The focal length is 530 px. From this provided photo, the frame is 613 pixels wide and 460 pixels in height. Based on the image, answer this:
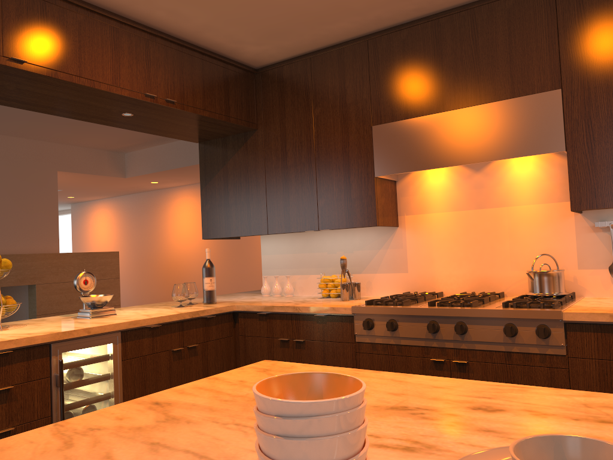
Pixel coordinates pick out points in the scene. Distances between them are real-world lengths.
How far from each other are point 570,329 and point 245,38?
97.1 inches

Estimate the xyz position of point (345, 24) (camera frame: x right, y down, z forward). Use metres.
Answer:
(0.24, -1.24, 3.21)

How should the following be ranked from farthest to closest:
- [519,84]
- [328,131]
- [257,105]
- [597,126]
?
1. [257,105]
2. [328,131]
3. [519,84]
4. [597,126]

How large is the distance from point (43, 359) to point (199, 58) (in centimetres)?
202

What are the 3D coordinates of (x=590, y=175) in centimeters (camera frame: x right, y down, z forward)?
(139, -27, 261)

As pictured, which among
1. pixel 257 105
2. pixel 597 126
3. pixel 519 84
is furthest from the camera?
pixel 257 105

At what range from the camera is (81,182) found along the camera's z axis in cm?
887

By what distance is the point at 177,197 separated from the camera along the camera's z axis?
32.7 ft

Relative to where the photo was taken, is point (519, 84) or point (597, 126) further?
point (519, 84)

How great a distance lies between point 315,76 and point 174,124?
3.29ft

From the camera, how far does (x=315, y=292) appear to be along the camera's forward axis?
3.90 meters

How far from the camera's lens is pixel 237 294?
4401 millimetres

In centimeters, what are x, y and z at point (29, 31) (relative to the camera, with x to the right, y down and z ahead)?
(-130, -93, 249)

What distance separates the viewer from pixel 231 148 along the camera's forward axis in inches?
157

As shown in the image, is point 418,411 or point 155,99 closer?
point 418,411

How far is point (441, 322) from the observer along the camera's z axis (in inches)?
105

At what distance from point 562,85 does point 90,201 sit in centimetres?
1072

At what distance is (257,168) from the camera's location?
3.83 metres

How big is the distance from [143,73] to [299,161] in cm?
114

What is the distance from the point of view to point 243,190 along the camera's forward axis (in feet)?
12.8

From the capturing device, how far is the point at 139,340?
2.86m

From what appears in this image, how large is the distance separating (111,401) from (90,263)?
5.56m

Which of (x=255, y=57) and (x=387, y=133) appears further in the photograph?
(x=255, y=57)
